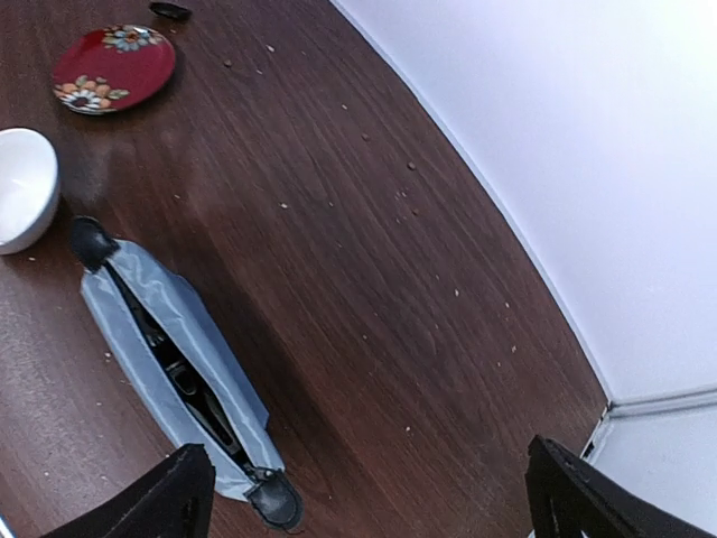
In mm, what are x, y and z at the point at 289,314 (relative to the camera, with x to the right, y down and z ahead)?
(-71, 46, 357)

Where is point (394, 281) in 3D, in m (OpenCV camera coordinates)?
(0.034, 0.017, 0.419)

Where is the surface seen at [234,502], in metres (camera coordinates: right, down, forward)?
(-0.113, 0.207, 0.276)

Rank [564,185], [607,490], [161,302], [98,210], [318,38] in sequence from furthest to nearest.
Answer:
[318,38] → [564,185] → [98,210] → [161,302] → [607,490]

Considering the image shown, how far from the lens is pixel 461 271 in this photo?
0.465 m

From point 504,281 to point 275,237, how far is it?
30.9cm

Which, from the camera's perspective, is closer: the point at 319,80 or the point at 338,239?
the point at 338,239

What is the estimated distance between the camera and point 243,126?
402 millimetres

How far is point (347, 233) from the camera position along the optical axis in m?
0.413

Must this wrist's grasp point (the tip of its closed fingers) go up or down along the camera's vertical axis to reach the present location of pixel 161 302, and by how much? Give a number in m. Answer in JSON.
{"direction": "up", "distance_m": 0.031}

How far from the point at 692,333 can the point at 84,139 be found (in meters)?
0.809

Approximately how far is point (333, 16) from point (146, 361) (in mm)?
587

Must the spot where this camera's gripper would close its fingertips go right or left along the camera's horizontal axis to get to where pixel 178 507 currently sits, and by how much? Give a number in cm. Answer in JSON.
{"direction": "left", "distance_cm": 4.7}

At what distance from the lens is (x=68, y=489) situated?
0.707ft

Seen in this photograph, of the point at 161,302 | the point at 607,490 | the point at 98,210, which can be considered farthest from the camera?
the point at 98,210

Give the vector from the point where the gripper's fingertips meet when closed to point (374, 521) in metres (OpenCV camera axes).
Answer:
(0.009, 0.198, 0.226)

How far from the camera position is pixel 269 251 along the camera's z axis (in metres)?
0.369

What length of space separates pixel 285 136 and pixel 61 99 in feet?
0.891

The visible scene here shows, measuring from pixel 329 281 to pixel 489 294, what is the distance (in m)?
0.216

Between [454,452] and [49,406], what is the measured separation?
0.407 m

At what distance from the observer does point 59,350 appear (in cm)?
25.3

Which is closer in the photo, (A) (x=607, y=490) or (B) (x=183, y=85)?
(A) (x=607, y=490)

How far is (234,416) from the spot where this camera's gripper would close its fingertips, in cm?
16.4

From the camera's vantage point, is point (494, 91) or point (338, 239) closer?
point (338, 239)

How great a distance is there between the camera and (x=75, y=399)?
0.246 m

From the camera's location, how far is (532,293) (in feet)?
1.681

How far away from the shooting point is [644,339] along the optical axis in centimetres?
46.6
